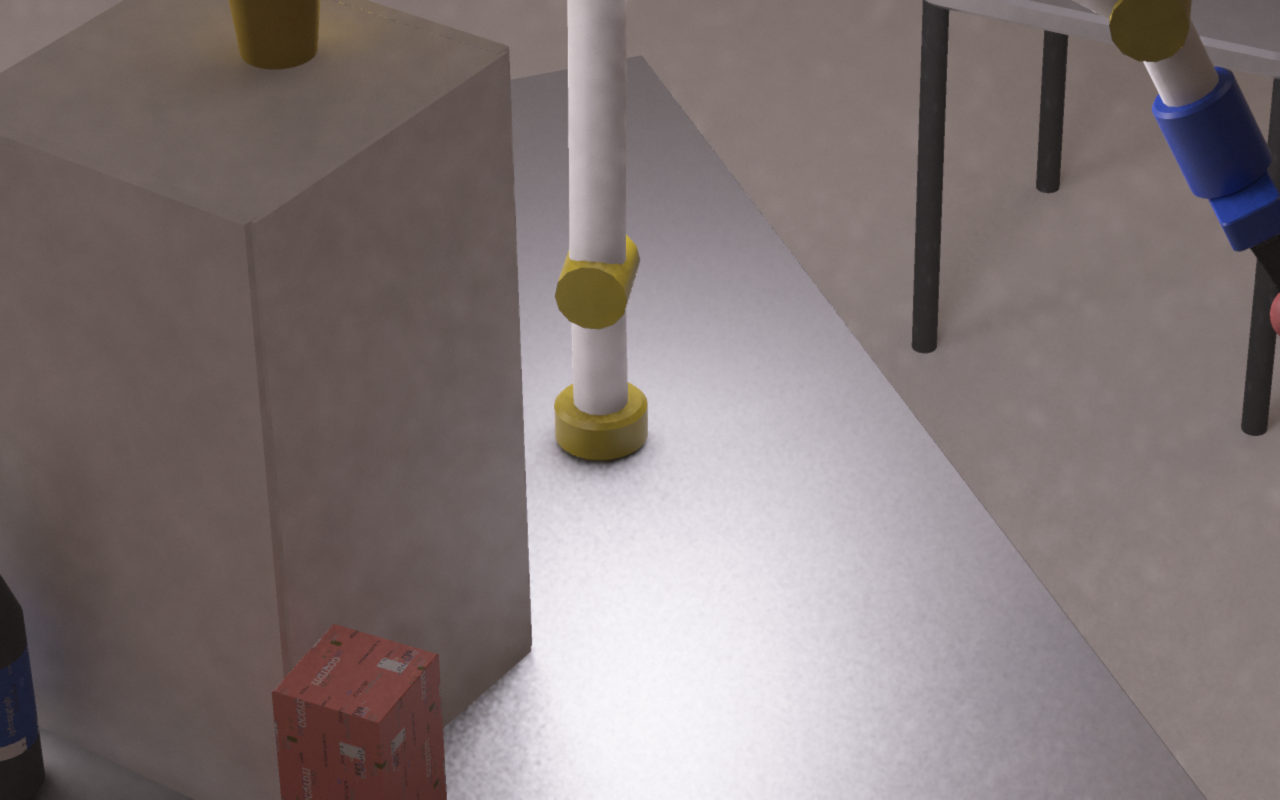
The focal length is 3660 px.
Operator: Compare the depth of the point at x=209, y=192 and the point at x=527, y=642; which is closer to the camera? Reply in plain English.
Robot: The nearer to the camera, of the point at x=209, y=192 and the point at x=527, y=642, is the point at x=209, y=192.
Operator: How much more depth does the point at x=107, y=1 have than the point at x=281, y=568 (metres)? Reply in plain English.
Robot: The point at x=107, y=1 sits deeper in the scene than the point at x=281, y=568, by 2.45m.
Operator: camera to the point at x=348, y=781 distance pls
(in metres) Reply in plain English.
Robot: Looking through the camera, the point at x=348, y=781 is about 2.26m away.
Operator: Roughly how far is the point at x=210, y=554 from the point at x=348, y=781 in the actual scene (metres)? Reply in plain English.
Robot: Taking depth into account, the point at x=210, y=554 and the point at x=348, y=781 are 0.18m apart.
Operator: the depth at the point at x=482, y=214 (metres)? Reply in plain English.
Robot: The point at x=482, y=214 is at a depth of 2.37m.
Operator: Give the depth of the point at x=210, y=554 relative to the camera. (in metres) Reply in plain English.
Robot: The camera depth at the point at x=210, y=554 is 2.33m.
